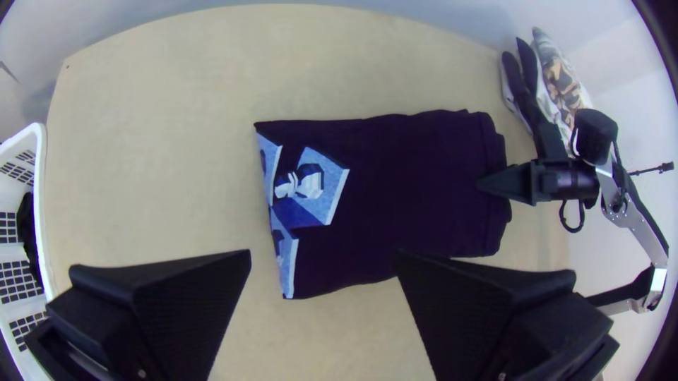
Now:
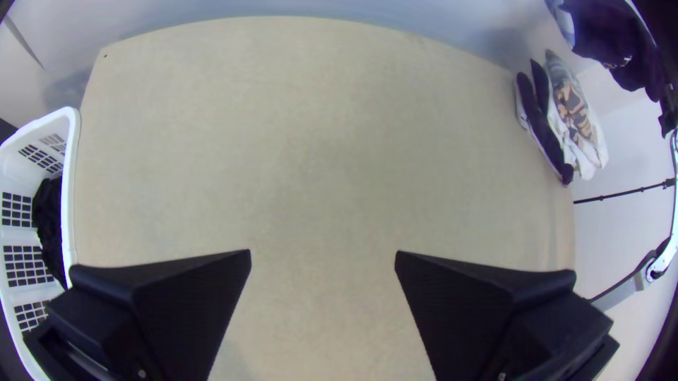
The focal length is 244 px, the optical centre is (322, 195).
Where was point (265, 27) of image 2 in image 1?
[222, 19]
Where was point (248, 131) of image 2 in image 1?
[202, 132]
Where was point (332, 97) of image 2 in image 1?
[291, 86]
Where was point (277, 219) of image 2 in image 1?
[234, 224]
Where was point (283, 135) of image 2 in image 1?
[237, 132]
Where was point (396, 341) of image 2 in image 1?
[374, 346]
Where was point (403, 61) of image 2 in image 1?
[373, 42]
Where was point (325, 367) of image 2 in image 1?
[299, 374]
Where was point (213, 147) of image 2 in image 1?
[167, 151]
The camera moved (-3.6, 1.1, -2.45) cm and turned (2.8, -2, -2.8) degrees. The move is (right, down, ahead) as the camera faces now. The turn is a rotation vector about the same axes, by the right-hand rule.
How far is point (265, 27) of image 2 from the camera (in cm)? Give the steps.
Match in image 1: (222, 19)
Lens distortion: too large to triangulate
Depth by eye ≈ 31.0 cm
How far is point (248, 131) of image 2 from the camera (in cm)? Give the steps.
Match in image 1: (202, 132)
Lens distortion: too large to triangulate
Depth by eye ≈ 28.2 cm
